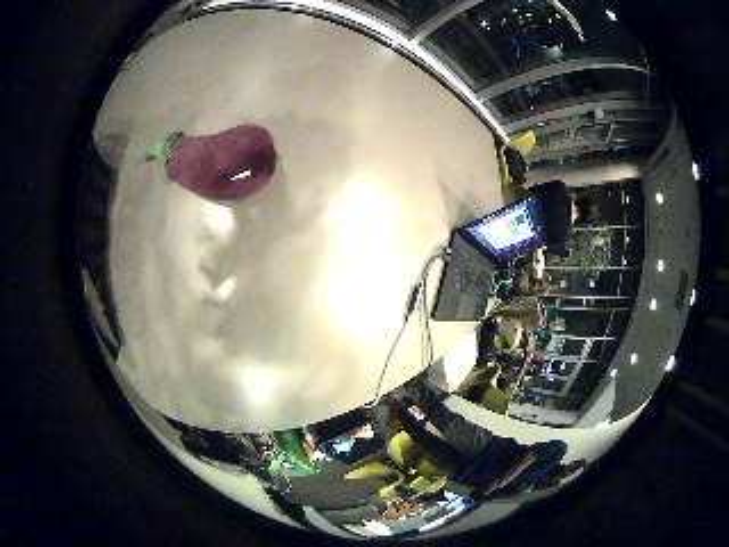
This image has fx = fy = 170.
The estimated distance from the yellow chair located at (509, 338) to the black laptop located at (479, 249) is 2778 mm.
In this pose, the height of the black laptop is 199 mm.
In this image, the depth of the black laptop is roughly 547 mm.
